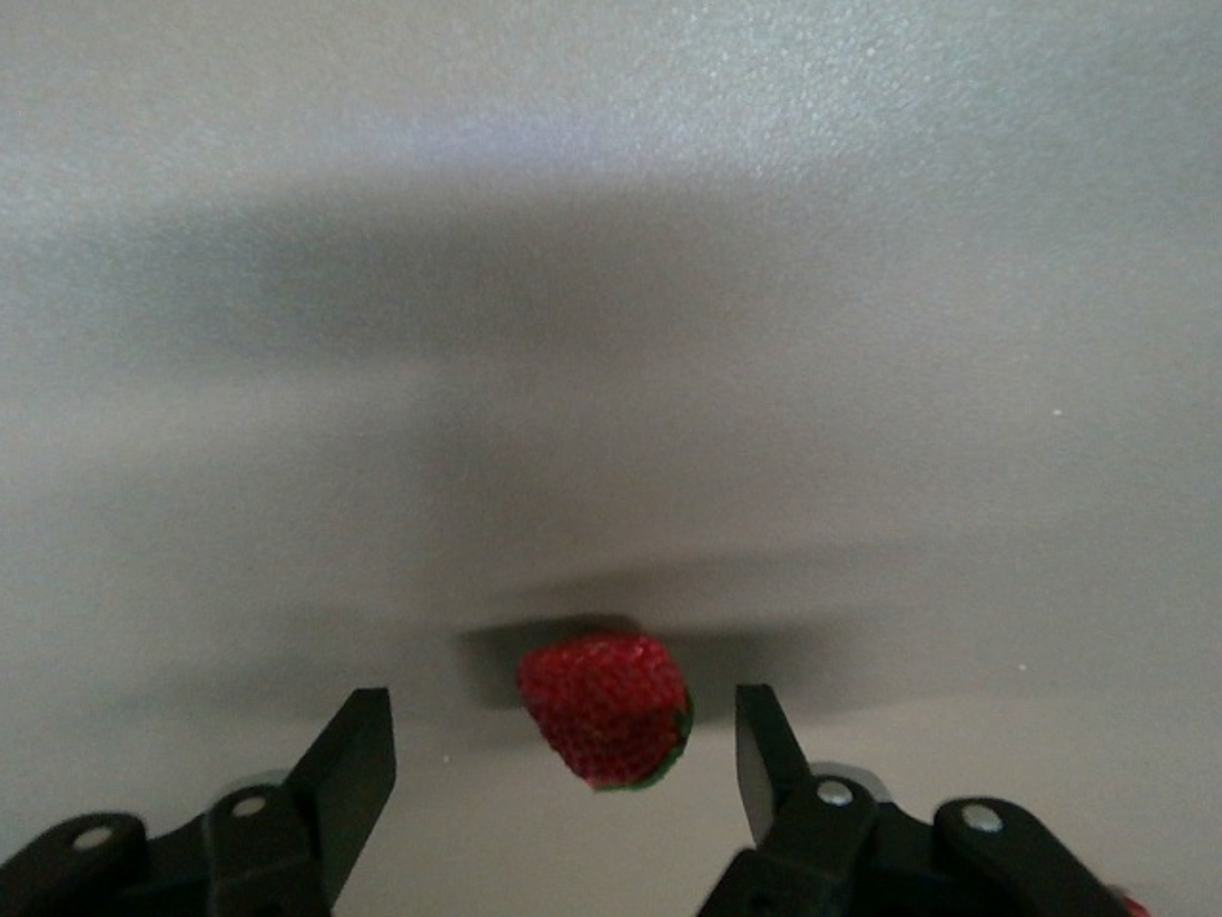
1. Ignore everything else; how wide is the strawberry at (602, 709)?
~31 millimetres
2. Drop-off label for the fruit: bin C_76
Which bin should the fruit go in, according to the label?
C_76
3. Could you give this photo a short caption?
Strawberry between open gripper jaws
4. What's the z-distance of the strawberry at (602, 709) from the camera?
~147 millimetres
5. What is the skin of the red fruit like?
Dimpled and bumpy, with seeds
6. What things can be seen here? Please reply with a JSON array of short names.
["strawberry", "black gripper fingers", "pale grey surface", "partly hidden red object"]
